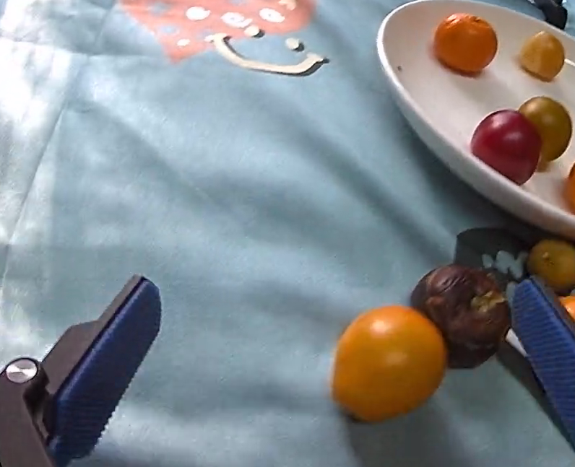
Prompt: How far from the camera would you say the surface at (63, 131) is?
Response: Relative to the camera, the surface at (63, 131) sits at a depth of 20.8 centimeters.

Prompt: What's the camera's distance to the large orange at pixel (389, 360)?
Response: From where the picture was taken, the large orange at pixel (389, 360) is about 13.5 centimeters away.

Prompt: Is the surface at (495, 442) or is the surface at (202, 121) the farther one from the camera?
Response: As for the surface at (495, 442) and the surface at (202, 121), the farther away is the surface at (202, 121).

Prompt: what is distance of the surface at (531, 56) to the camera
Response: The camera's distance to the surface at (531, 56) comes out to 29.4 centimeters.

